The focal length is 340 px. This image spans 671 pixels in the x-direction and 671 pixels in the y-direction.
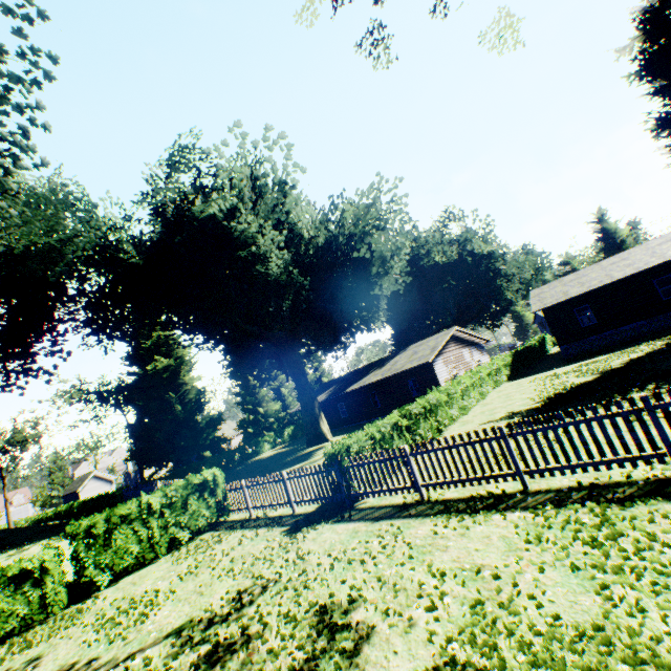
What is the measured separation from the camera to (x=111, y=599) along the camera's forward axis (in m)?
9.41

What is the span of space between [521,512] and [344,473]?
5113 millimetres

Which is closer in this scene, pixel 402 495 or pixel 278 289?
pixel 402 495

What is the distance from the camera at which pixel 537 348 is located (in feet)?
122

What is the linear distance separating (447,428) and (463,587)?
1240 cm

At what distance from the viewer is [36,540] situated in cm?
1608

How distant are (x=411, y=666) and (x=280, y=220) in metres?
25.6

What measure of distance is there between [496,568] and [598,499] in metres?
2.32

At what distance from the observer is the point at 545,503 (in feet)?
20.4

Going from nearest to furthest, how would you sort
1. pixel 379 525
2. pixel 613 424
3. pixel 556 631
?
pixel 556 631
pixel 613 424
pixel 379 525

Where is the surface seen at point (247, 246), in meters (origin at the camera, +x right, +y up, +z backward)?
(-5.88, 5.95, -22.52)

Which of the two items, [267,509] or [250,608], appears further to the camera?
[267,509]

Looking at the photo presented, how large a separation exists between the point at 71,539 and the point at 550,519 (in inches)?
518

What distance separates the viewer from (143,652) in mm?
6098

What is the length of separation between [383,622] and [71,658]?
6867 mm

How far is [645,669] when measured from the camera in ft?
9.64

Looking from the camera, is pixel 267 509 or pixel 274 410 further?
pixel 274 410

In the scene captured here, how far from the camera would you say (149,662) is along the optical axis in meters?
5.62

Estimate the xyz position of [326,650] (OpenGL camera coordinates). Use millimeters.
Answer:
(-120, -4248, -4523)

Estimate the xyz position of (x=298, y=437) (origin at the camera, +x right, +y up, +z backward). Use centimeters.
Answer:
(-521, -1430, -4694)

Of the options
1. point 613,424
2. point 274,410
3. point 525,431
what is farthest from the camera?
point 274,410

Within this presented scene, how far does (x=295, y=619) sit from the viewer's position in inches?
213

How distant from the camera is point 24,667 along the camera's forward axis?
7.17 m
